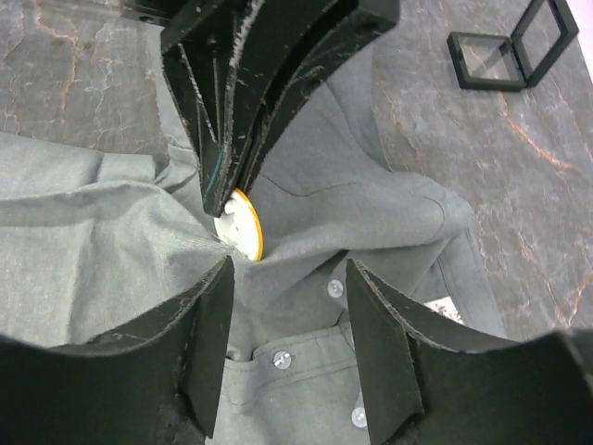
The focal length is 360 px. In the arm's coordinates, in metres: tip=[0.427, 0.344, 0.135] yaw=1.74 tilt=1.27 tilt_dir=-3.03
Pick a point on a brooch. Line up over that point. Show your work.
Brooch: pixel (241, 225)
Going straight down, the gripper lands at: (263, 314)
Offset right in the picture ≈ -0.020 m
Offset up in the picture ≈ 0.030 m
Picture right, in the arm's axes = (cos(yaw), sin(yaw)) = (cos(1.74), sin(1.74)) = (-0.168, 0.986)
Picture up, in the arm's axes = (-sin(yaw), cos(yaw)) = (-0.986, -0.168)
Move = offset right · picture right + offset up · picture up = -0.020 · (-0.168, 0.986) + 0.030 · (-0.986, -0.168) = (-0.026, -0.025) m
Target = tip + move = (0.427, 0.344) + (-0.026, -0.025) = (0.401, 0.319) m
Distance to move = √((-0.026)² + (-0.025)²) = 0.036 m
Lined up to begin with (within 0.02 m)? 0.036 ≥ 0.02, so no
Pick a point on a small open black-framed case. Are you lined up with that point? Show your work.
Small open black-framed case: pixel (505, 51)
Going straight down, the gripper lands at: (263, 314)
Offset right in the picture ≈ 0.252 m
Offset up in the picture ≈ 0.281 m
Picture right, in the arm's axes = (cos(yaw), sin(yaw)) = (cos(1.74), sin(1.74)) = (-0.168, 0.986)
Picture up, in the arm's axes = (-sin(yaw), cos(yaw)) = (-0.986, -0.168)
Move = offset right · picture right + offset up · picture up = 0.252 · (-0.168, 0.986) + 0.281 · (-0.986, -0.168) = (-0.319, 0.201) m
Target = tip + move = (0.427, 0.344) + (-0.319, 0.201) = (0.108, 0.545) m
Distance to move = √((-0.319)² + 0.201²) = 0.377 m
Lined up (within 0.02 m)? 0.377 ≥ 0.02, so no
